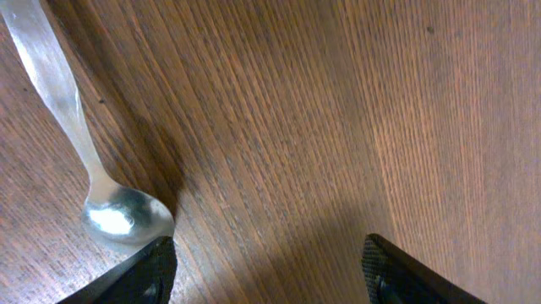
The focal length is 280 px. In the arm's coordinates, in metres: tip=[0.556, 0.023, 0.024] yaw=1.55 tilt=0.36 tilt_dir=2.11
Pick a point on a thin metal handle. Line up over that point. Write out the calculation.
Thin metal handle: pixel (30, 29)
Spot straight below the gripper: (248, 209)
Gap right in the image: about -0.068 m
Gap up in the image: about 0.071 m
Image right, in the arm's axes = (cos(yaw), sin(yaw)) = (cos(1.55), sin(1.55)) = (0.021, 1.000)
Image up, in the arm's axes = (-sin(yaw), cos(yaw)) = (-1.000, 0.021)
Move = gap right * image right + gap up * image up = -0.068 * (0.021, 1.000) + 0.071 * (-1.000, 0.021) = (-0.072, -0.067) m
New position = tip + move = (0.556, 0.023) + (-0.072, -0.067) = (0.484, -0.044) m
Distance to move = sqrt((-0.072)^2 + (-0.067)^2) = 0.098 m
Lined up to begin with (within 0.02 m)? 0.098 >= 0.02, so no
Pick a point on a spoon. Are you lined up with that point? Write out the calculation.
Spoon: pixel (127, 218)
Spot straight below the gripper: (248, 209)
Gap right in the image: about -0.048 m
Gap up in the image: about 0.005 m, after correcting for the viewing angle (in raw pixels, the point is below the landing spot)
Image right, in the arm's axes = (cos(yaw), sin(yaw)) = (cos(1.55), sin(1.55)) = (0.021, 1.000)
Image up, in the arm's axes = (-sin(yaw), cos(yaw)) = (-1.000, 0.021)
Move = gap right * image right + gap up * image up = -0.048 * (0.021, 1.000) + 0.005 * (-1.000, 0.021) = (-0.006, -0.048) m
New position = tip + move = (0.556, 0.023) + (-0.006, -0.048) = (0.550, -0.025) m
Distance to move = sqrt((-0.006)^2 + (-0.048)^2) = 0.048 m
Lined up (within 0.02 m)? 0.048 >= 0.02, so no
